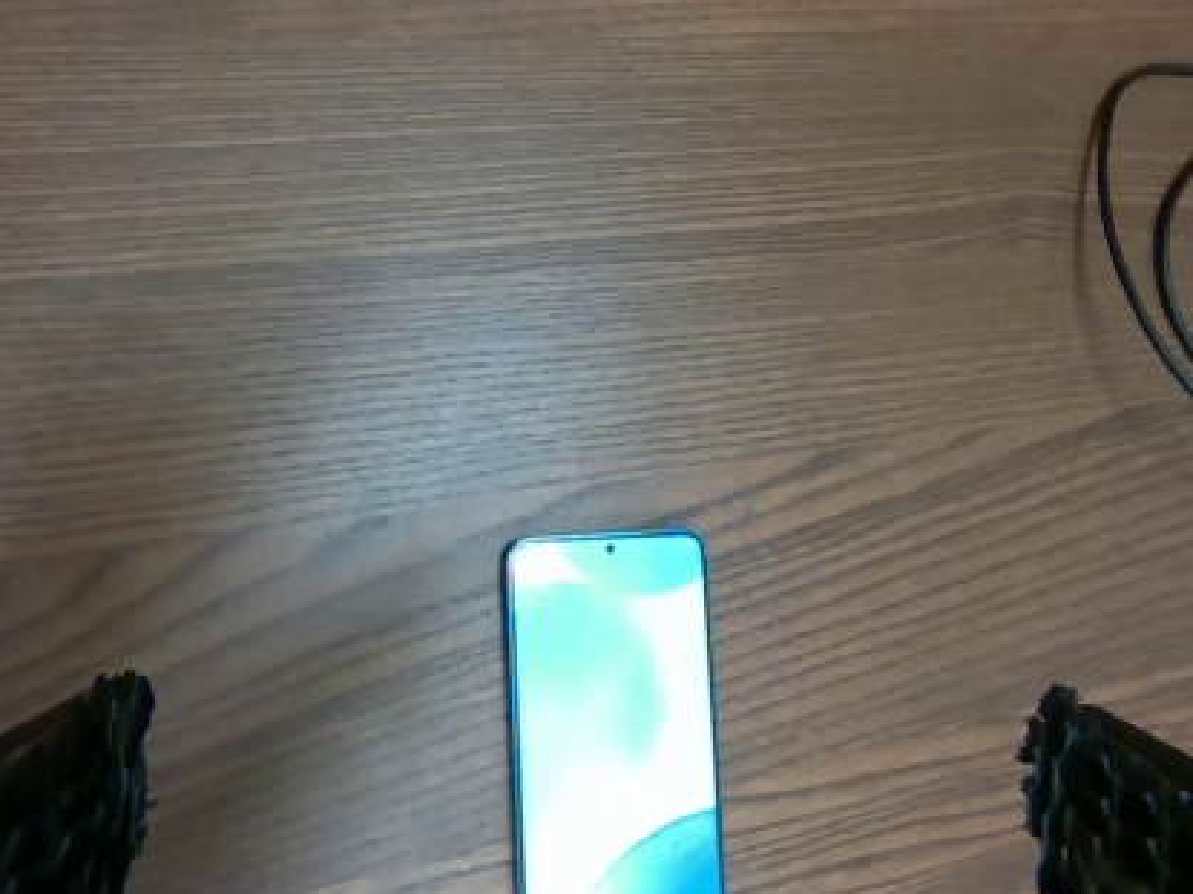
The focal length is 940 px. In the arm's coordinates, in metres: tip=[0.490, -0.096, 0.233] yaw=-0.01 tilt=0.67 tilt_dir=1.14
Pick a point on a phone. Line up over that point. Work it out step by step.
Phone: at (616, 797)
Going straight down, the gripper lands at: (377, 606)
Offset right in the image ≈ 0.085 m
Offset up in the image ≈ -0.066 m
Image right, in the arm's axes = (cos(yaw), sin(yaw)) = (cos(-0.01), sin(-0.01)) = (1.000, -0.010)
Image up, in the arm's axes = (-sin(yaw), cos(yaw)) = (0.010, 1.000)
Move = offset right × image right + offset up × image up = 0.085 × (1.000, -0.010) + (-0.066) × (0.010, 1.000) = (0.084, -0.067) m
Goal = tip + move = (0.490, -0.096) + (0.084, -0.067) = (0.574, -0.163) m
Length of the move = √(0.084² + (-0.067)²) = 0.107 m
Lined up already (within 0.02 m)? 0.107 ≥ 0.02, so no
